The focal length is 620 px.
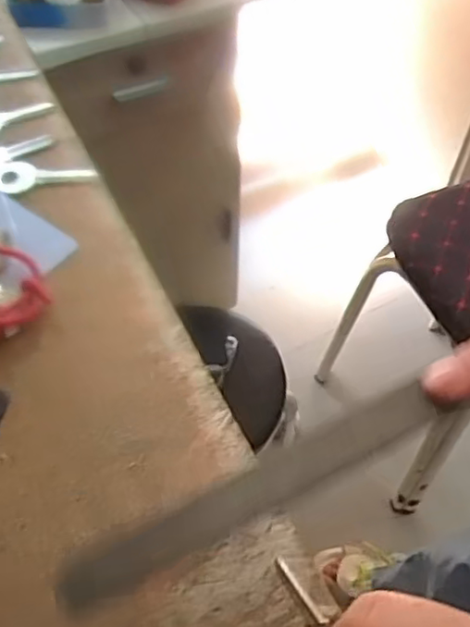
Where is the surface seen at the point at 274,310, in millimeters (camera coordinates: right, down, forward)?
(85, -8, 1336)

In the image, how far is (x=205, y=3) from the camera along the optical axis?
65.7 centimetres

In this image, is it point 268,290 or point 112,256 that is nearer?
point 112,256

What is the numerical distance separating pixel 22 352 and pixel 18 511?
0.183 ft

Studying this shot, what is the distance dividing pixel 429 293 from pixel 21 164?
0.62m

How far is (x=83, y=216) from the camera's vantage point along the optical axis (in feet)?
0.85

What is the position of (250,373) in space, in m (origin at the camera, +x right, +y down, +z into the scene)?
(0.024, 0.092, 0.965)

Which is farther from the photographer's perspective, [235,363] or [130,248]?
[235,363]

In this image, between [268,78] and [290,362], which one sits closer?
[268,78]

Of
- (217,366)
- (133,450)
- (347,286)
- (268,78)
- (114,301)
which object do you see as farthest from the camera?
(347,286)

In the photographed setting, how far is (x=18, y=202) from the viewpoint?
0.26 meters

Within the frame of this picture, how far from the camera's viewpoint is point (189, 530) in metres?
0.16

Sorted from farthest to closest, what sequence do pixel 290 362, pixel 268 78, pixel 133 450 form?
1. pixel 290 362
2. pixel 268 78
3. pixel 133 450

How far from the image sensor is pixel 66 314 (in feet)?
0.75

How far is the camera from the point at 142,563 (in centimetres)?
15.4

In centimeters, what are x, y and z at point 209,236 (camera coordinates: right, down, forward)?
(-4.1, -12.6, 100.8)

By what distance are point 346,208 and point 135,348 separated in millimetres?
1283

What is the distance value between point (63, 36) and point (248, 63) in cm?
48.6

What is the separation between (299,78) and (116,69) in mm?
553

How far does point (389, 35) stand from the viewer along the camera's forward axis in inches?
43.09

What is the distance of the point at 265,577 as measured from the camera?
0.595ft

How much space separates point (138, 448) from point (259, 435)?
0.75m

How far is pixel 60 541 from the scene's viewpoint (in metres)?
0.18
